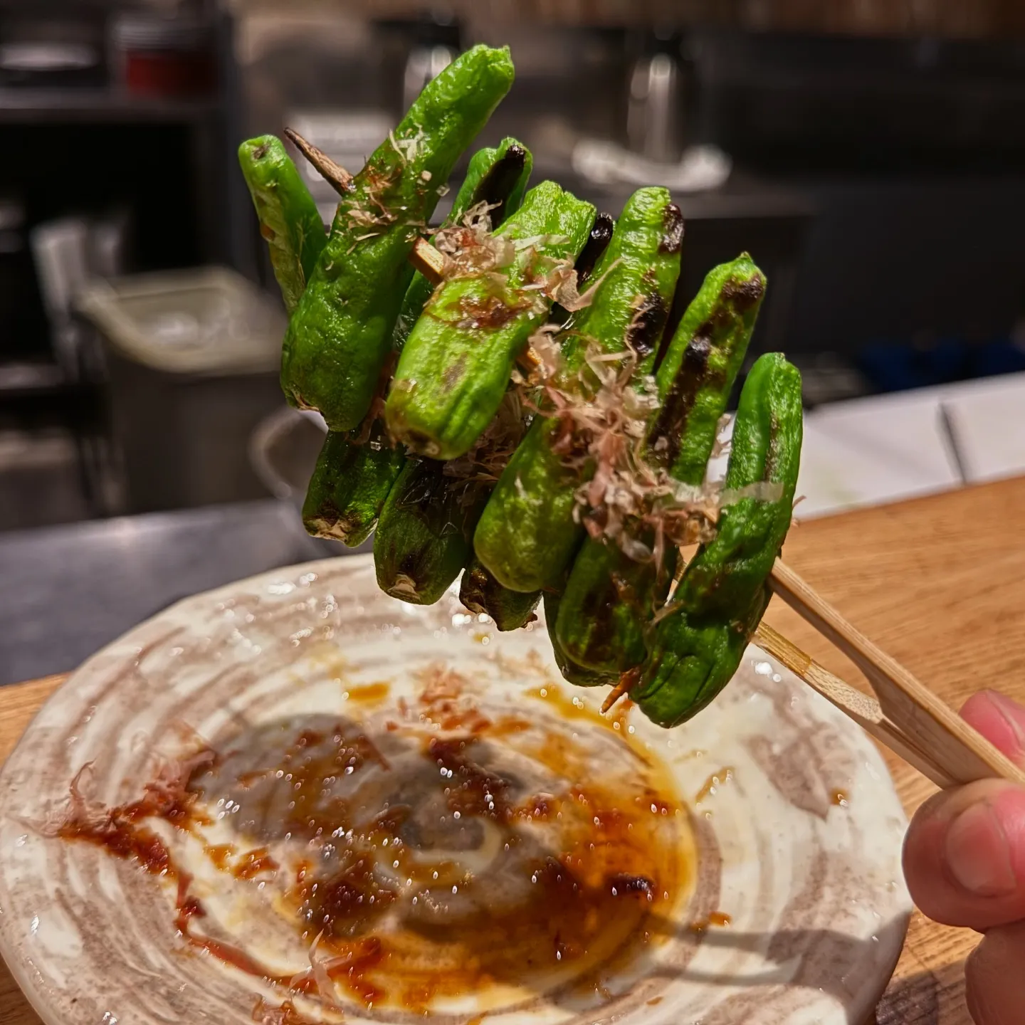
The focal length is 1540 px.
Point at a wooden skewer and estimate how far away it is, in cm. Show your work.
Pixel: (885, 677)
Endpoints: (285, 133), (1023, 784)
Size in the image = √((1023 - 285)² + (784 - 133)²) = 984 px
Physical size ≈ 13.4 cm
Depth = focal length · physical size / size in the image = 1540 · 13.4 / 984 = 21.0 cm
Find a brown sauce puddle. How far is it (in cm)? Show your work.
Pixel: (423, 854)
Endpoints: (65, 828), (690, 869)
Size in the image = √((690 - 65)² + (869 - 828)²) = 626 px
Physical size ≈ 10.1 cm
Depth = focal length · physical size / size in the image = 1540 · 10.1 / 626 = 24.8 cm
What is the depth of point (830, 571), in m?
0.342
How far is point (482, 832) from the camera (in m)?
0.254
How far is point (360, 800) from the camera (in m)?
0.258
